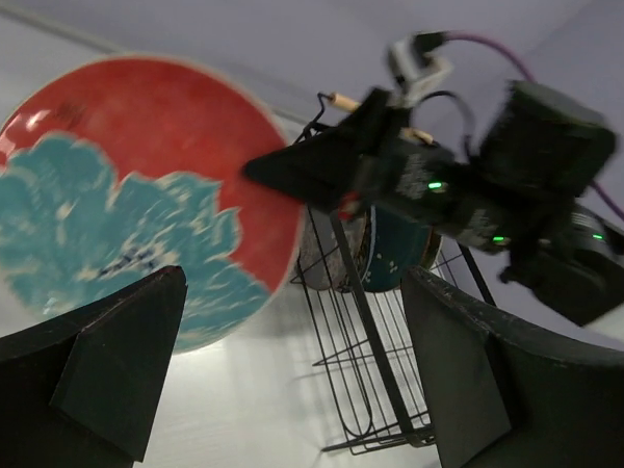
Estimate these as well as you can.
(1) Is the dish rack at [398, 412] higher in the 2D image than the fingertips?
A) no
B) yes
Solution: A)
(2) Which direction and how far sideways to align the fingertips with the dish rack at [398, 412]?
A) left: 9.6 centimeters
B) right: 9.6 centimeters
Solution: B)
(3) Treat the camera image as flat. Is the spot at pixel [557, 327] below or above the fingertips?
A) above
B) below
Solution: B)
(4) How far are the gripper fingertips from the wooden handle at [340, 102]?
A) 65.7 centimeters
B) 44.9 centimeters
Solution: B)
